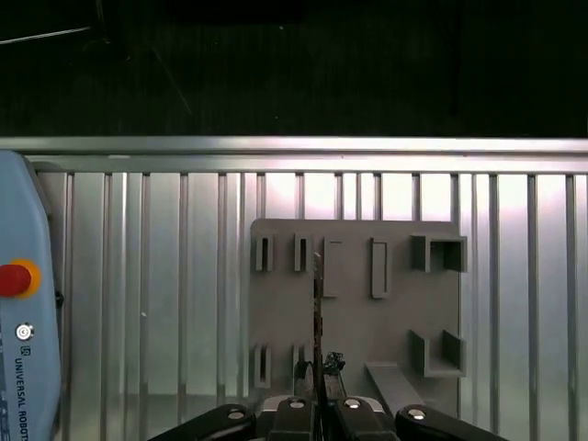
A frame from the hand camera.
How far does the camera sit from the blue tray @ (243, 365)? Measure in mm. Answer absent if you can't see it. absent
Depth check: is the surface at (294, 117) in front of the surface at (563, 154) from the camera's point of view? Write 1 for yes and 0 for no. 0
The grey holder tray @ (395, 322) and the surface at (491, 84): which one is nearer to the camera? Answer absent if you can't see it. grey holder tray @ (395, 322)
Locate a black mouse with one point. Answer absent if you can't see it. absent
